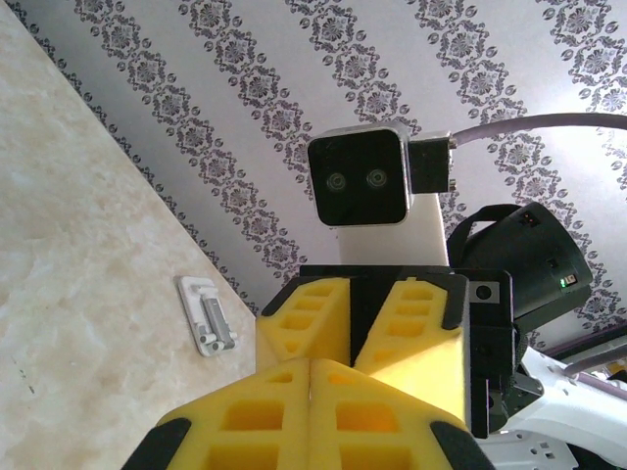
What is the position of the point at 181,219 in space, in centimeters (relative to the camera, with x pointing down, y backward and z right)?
(-3.2, -67.0, -21.8)

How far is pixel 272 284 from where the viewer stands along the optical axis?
0.693 meters

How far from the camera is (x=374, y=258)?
183 millimetres

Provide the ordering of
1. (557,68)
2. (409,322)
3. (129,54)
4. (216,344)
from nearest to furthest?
1. (409,322)
2. (216,344)
3. (557,68)
4. (129,54)

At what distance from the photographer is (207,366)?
0.478 m

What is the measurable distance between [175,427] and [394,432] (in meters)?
0.036

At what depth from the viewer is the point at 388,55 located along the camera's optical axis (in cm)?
54.3

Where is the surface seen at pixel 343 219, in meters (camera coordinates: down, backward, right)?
(-0.008, -0.178, 0.017)

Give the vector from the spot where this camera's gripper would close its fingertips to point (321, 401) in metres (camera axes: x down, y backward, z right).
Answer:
(-0.005, 0.024, 0.002)

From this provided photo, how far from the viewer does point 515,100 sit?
21.36 inches

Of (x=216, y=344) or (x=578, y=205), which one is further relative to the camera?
(x=578, y=205)

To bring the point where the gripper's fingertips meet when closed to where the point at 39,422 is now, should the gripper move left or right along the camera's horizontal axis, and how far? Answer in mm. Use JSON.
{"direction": "left", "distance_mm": 205}

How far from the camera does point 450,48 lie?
530 millimetres

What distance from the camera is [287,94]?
1.899 feet

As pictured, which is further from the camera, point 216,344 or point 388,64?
point 388,64

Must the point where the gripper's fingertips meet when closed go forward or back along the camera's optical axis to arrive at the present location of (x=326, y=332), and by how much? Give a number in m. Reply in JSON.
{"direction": "forward", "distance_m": 0.034}

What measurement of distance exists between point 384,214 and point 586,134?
54.6cm

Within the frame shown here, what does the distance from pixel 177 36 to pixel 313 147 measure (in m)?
0.513

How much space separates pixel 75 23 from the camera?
0.579m

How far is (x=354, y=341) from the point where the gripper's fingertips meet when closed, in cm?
7.1

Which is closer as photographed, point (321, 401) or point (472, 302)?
point (321, 401)

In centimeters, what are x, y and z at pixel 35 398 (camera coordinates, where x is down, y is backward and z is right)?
(12.5, -29.7, -21.2)

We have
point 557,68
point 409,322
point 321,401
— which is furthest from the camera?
point 557,68

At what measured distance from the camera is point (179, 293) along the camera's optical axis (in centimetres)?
50.5

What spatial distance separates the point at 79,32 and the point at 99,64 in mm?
50

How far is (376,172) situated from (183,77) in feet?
1.722

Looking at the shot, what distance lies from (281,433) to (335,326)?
0.255 ft
